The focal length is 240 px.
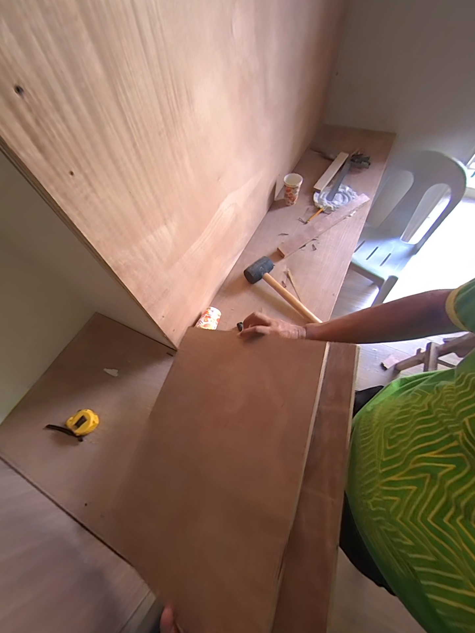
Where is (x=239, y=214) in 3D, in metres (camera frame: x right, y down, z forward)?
(0.007, -0.317, 0.754)

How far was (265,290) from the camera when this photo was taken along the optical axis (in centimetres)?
81.8

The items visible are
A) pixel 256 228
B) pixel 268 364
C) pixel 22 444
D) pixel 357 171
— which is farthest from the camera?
pixel 357 171

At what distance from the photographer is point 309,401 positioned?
0.402 m

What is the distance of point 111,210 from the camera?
13.99 inches

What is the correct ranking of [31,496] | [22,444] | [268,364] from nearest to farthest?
[268,364] < [31,496] < [22,444]

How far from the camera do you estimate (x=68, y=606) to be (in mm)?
372

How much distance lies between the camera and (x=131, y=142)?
1.117 ft

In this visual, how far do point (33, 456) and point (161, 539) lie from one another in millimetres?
452

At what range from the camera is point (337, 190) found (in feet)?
3.231

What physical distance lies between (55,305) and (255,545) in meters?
0.740

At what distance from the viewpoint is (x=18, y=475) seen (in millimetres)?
605

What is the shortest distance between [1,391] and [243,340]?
688mm

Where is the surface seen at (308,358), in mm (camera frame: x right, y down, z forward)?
(127, 75, 435)

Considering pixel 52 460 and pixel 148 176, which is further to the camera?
pixel 52 460

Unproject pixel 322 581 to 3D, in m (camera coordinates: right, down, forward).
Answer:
(0.108, 0.336, 0.306)

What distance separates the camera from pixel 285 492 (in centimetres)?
35.0

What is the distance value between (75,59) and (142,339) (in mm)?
630

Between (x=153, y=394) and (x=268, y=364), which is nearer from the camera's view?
(x=268, y=364)

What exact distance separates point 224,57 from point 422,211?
1.330 meters

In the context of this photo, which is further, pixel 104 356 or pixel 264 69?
pixel 104 356

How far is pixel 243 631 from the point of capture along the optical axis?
0.302 meters

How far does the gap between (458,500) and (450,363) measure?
1.241 meters
